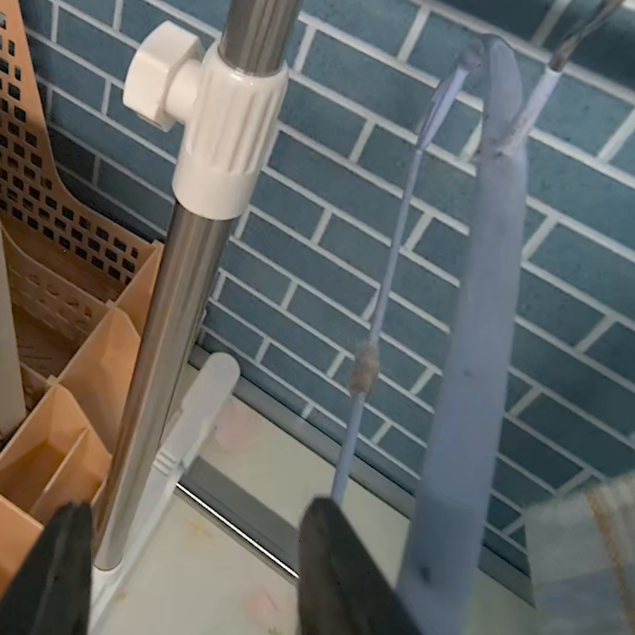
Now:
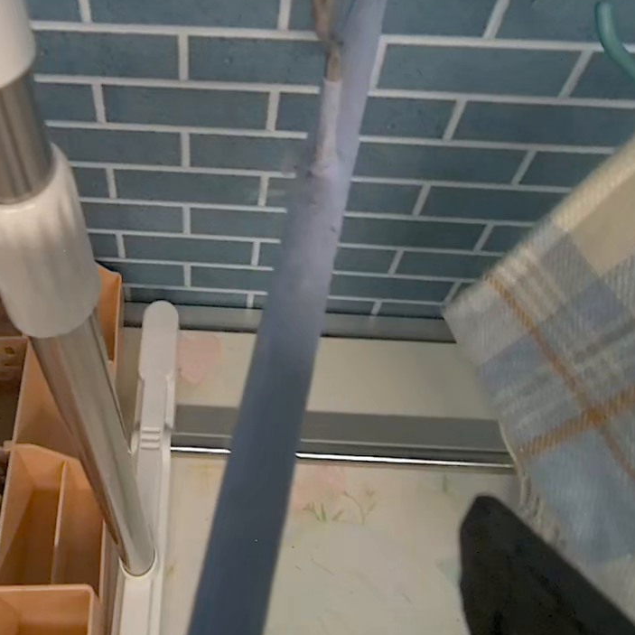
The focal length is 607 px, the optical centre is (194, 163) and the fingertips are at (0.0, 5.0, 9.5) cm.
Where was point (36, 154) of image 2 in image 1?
[276, 46]
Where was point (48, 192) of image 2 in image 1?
[270, 79]
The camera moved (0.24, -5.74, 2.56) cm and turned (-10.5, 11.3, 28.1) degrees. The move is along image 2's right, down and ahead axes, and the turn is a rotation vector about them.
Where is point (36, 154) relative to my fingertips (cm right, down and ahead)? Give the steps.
In image 1: (276, 46)
Lens distortion: small
Without the rotation = (276, 46) rotated by (10.5, -11.3, -28.1) degrees = (65, -68)
Disparity in y = -68 - 154 = -222 px
Pixels from centre = -68 - 163 = -231 px
Depth = (focal length · move down - pixels from centre · move ahead) / disparity = (607 · (-5.74) - (-231) · 2.56) / (-222) = (-3484.18 - (-591.36)) / (-222) = -2892.82 / (-222) = 13.0 cm
Right of the camera = (x - centre x) · depth / focal length = (36 - 194) · 13.0 / 607 = -3.4 cm
Down from the camera = (y - centre y) · depth / focal length = (154 - 163) · 13.0 / 607 = -0.2 cm
Offset = (right, down, depth) - fingertips = (-3.4, -0.2, 13.0) - (0.0, 5.0, 9.5) = (-3.4, -5.2, 3.5) cm
Between the fingers? no
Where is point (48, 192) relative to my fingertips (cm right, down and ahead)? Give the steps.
In image 1: (270, 79)
Lens distortion: small
Without the rotation = (270, 79) rotated by (10.5, -11.3, -28.1) degrees = (76, -33)
Disparity in y = -33 - 192 = -225 px
Pixels from centre = -33 - 163 = -196 px
Depth = (focal length · move down - pixels from centre · move ahead) / disparity = (607 · (-5.74) - (-196) · 2.56) / (-225) = (-3484.18 - (-501.76)) / (-225) = -2982.42 / (-225) = 13.3 cm
Right of the camera = (x - centre x) · depth / focal length = (48 - 194) · 13.3 / 607 = -3.2 cm
Down from the camera = (y - centre y) · depth / focal length = (192 - 163) · 13.3 / 607 = 0.6 cm
Offset = (right, down, depth) - fingertips = (-3.2, 0.6, 13.3) - (0.0, 5.0, 9.5) = (-3.2, -4.4, 3.8) cm
Between the fingers? no
